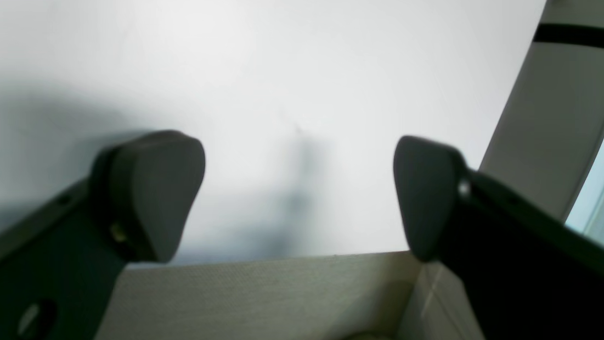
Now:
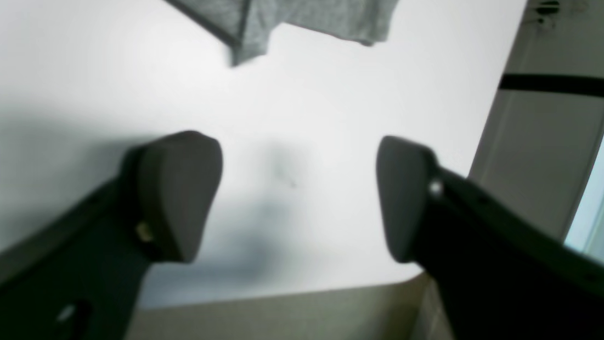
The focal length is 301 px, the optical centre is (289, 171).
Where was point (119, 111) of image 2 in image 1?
[75, 3]
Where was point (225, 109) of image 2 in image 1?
[214, 15]
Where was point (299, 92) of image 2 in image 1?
[307, 3]
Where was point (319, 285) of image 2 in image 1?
[322, 243]
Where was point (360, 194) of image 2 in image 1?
[373, 140]
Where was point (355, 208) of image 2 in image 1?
[367, 157]
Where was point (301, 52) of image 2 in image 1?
out of view
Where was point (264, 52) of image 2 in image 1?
out of view
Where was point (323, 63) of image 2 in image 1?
out of view
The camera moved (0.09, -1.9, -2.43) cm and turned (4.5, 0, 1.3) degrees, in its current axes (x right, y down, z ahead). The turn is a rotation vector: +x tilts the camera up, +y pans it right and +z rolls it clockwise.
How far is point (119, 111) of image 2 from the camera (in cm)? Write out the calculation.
Same point in image 1: (75, 3)
Lens distortion: small
Corrected for the turn = (75, 3) rotated by (-4.5, 0, -1.3) degrees = (80, 37)
Disparity in y = 37 - 111 = -74 px
Pixels from centre = 37 - 171 = -134 px
Depth = (focal length · move down - pixels from centre · move ahead) / disparity = (301 · (-1.9) - (-134) · (-2.43)) / (-74) = (-571.9 - 325.62) / (-74) = -897.52 / (-74) = 12.1 cm
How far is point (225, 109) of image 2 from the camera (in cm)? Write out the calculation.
Same point in image 1: (214, 15)
Lens distortion: small
Corrected for the turn = (214, 15) rotated by (-4.5, 0, -1.3) degrees = (214, 46)
Disparity in y = 46 - 109 = -63 px
Pixels from centre = 46 - 171 = -125 px
Depth = (focal length · move down - pixels from centre · move ahead) / disparity = (301 · (-1.9) - (-125) · (-2.43)) / (-63) = (-571.9 - 303.75) / (-63) = -875.65 / (-63) = 13.9 cm
